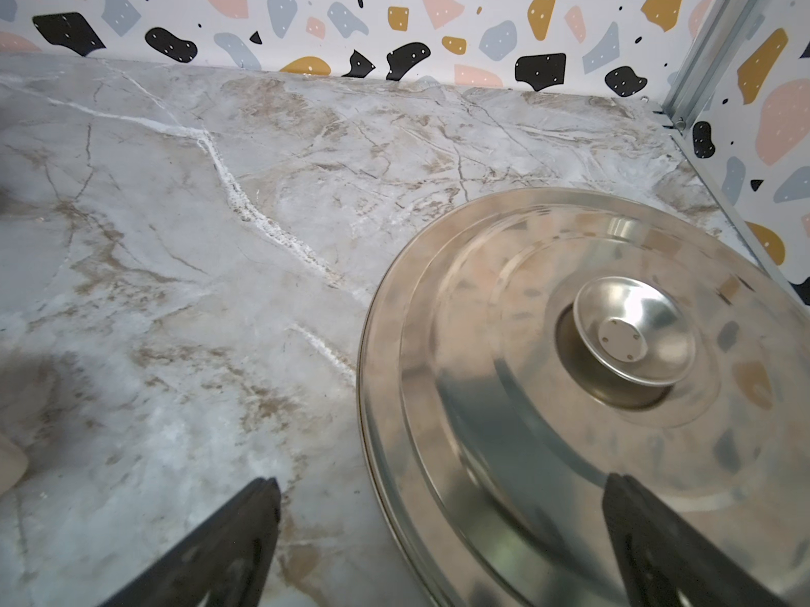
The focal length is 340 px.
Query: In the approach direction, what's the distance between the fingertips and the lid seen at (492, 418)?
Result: 49 mm.
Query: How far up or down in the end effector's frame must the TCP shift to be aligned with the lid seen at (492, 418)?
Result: 23 mm down.
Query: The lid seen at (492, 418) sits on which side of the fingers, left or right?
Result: Right.
